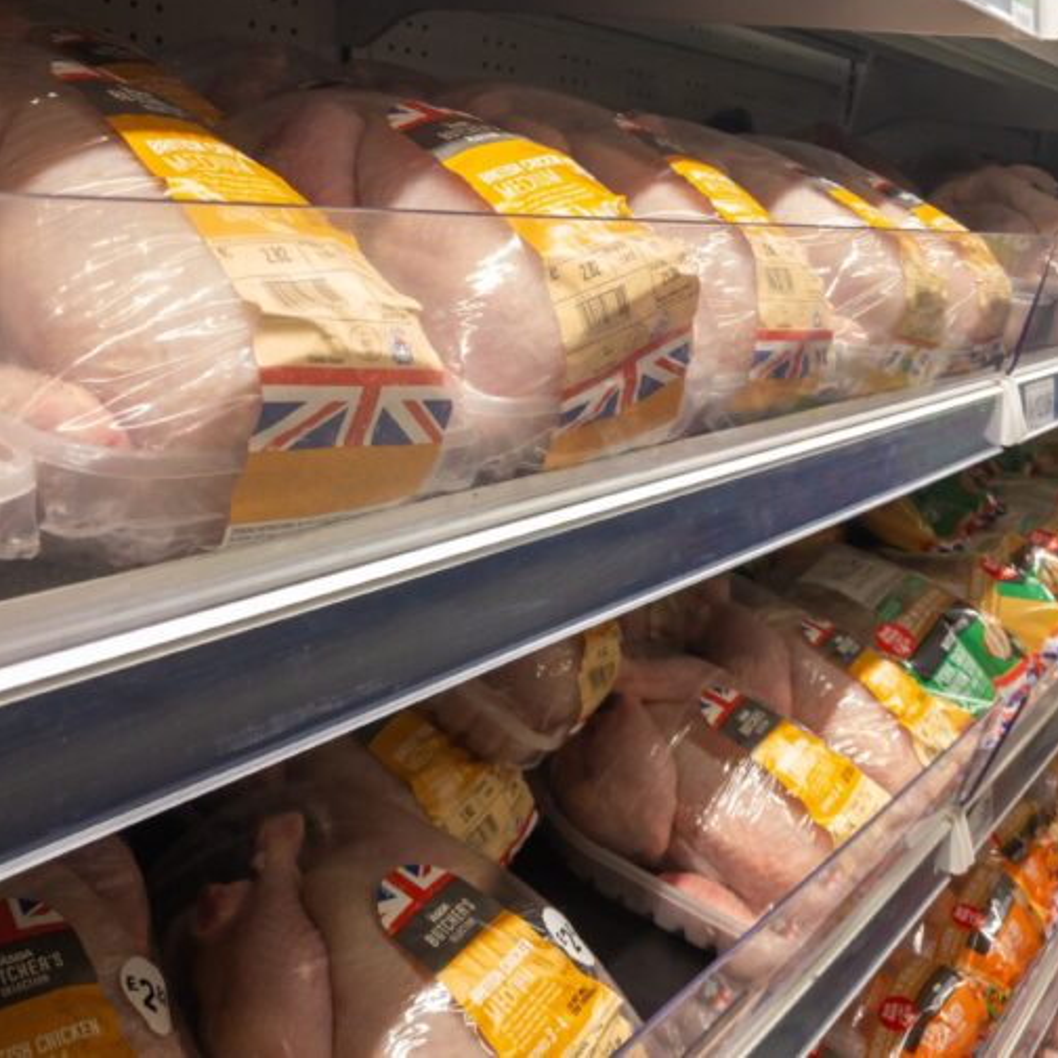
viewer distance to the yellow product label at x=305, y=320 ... 508 millimetres.
